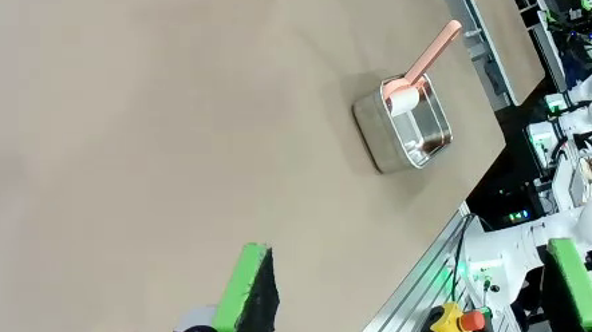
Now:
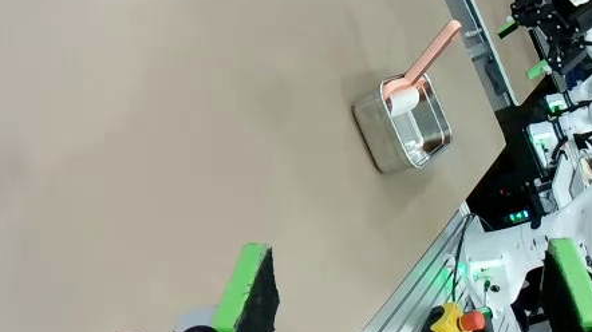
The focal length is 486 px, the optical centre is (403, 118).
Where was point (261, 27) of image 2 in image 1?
[261, 27]
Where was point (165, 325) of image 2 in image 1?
[165, 325]
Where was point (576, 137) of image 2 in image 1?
[576, 137]
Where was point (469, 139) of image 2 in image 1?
[469, 139]
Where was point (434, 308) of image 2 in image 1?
[434, 308]
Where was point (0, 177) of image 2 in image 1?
[1, 178]
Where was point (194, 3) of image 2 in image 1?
[194, 3]
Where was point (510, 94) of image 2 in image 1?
[510, 94]
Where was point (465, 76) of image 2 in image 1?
[465, 77]
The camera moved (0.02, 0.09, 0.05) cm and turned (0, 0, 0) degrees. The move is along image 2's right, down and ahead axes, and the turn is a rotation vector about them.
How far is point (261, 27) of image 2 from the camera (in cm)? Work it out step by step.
Match in image 1: (261, 27)
Lens distortion: small
Without the rotation = (261, 27) rotated by (0, 0, 0) degrees = (261, 27)
Shift in x = 261 − 261 = 0 px, too small to triangulate
Estimated depth ≈ 53.5 cm
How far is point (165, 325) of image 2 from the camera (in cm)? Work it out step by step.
Match in image 1: (165, 325)
Lens distortion: too large to triangulate
Estimated depth ≈ 30.4 cm
